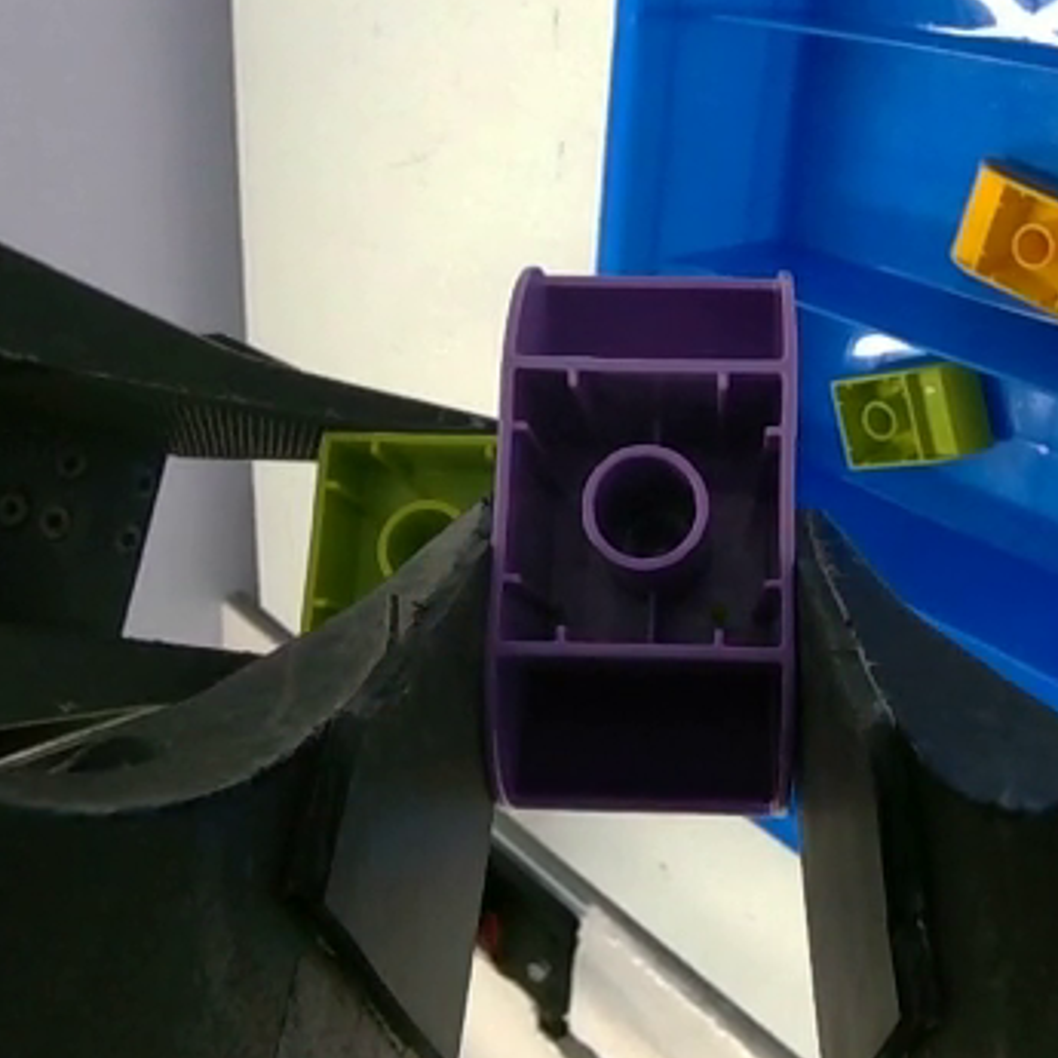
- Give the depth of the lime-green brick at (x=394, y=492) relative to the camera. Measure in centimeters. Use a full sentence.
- The lime-green brick at (x=394, y=492) appears at a camera distance of 16.9 cm.
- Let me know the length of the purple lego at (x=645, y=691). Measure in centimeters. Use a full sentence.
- In the real world, the longest dimension of the purple lego at (x=645, y=691) is about 5.8 cm.
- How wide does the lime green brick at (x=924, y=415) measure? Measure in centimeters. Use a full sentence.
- Side to side, the width of the lime green brick at (x=924, y=415) is about 3.1 cm.
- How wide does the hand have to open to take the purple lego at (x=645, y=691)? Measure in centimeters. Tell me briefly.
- In reality, the purple lego at (x=645, y=691) is 3.2 cm wide.
